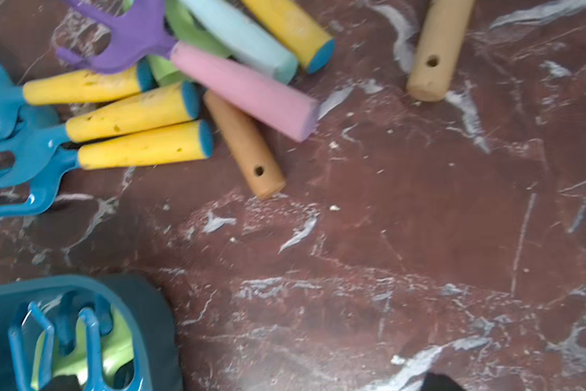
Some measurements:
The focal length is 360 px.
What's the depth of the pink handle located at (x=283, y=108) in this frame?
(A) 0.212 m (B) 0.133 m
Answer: (A) 0.212 m
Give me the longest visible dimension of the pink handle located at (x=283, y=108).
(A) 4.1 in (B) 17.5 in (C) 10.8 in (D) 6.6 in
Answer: (A) 4.1 in
